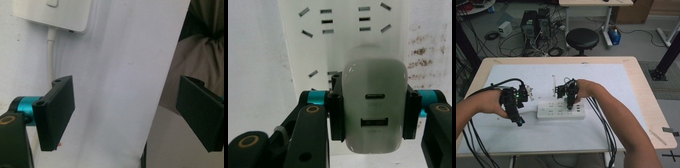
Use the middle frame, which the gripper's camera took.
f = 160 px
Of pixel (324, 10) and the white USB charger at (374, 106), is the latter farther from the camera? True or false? False
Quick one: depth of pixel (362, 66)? 77 millimetres
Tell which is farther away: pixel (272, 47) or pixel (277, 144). Pixel (272, 47)
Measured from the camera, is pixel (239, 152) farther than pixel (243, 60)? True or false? False
